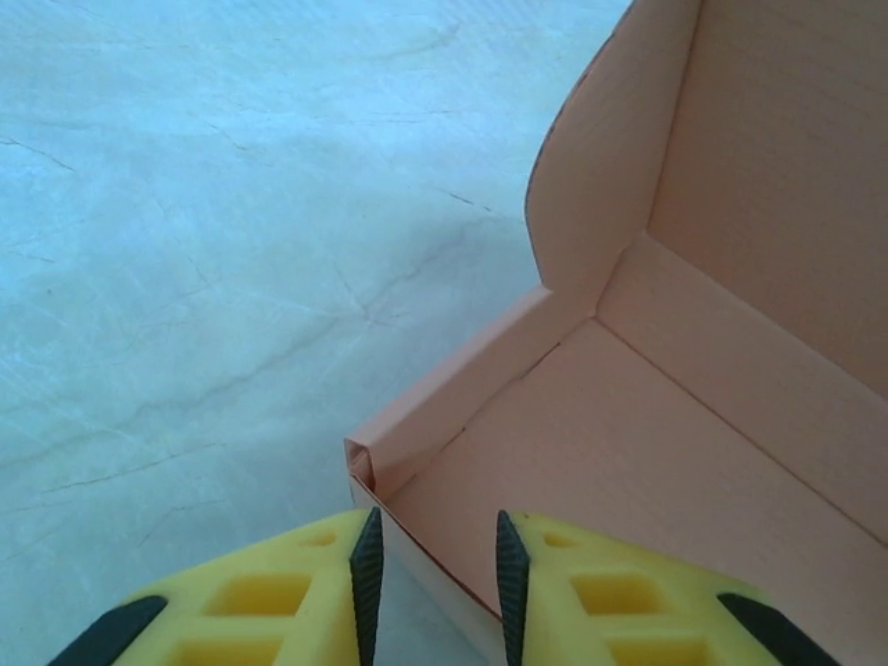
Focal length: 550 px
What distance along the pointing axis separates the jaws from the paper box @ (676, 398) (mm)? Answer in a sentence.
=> Only counting the approach direction, the paper box @ (676, 398) is forward of the fingertip plane by 76 millimeters.
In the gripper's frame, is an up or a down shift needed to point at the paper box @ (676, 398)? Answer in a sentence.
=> In the tool frame, the vertical direction toward the paper box @ (676, 398) is down.
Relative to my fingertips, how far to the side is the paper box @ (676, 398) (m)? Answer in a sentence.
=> The lateral offset of the paper box @ (676, 398) from the gripper fingertips is 0.075 meters to the right.
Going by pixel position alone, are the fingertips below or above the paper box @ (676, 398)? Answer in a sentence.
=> The fingertips appear below the paper box @ (676, 398) in the frame.
